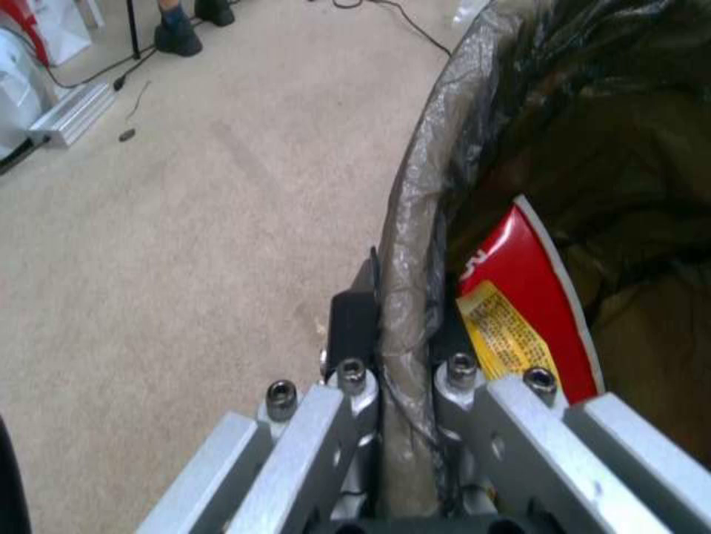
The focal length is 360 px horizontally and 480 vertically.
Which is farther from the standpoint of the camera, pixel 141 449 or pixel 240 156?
pixel 240 156

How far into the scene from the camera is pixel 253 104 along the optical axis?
43.43 inches

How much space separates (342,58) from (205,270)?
768 mm

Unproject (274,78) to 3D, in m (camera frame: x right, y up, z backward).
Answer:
(-0.259, 0.467, -1.189)

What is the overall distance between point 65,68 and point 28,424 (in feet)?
3.988

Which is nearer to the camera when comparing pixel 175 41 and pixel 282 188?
pixel 282 188

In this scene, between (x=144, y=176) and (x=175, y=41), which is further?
(x=175, y=41)

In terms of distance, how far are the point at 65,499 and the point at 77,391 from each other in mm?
143

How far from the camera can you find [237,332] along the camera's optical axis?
65.6 centimetres

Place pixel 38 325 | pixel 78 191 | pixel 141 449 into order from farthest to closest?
pixel 78 191
pixel 38 325
pixel 141 449

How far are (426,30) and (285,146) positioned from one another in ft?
2.215

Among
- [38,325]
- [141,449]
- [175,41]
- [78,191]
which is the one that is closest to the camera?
[141,449]

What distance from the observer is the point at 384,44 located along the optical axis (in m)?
1.257

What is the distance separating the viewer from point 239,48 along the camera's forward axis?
4.384ft

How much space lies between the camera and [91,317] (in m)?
0.704

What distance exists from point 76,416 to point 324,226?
508 millimetres

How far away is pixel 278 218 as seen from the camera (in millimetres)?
815

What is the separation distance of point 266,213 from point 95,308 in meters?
0.368

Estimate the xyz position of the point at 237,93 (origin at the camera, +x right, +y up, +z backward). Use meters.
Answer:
(-0.369, 0.417, -1.152)

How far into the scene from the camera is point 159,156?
991 millimetres

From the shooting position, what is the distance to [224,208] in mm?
851

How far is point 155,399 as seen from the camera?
597 mm

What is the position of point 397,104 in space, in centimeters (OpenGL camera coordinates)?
(12.7, 35.1, -103.8)
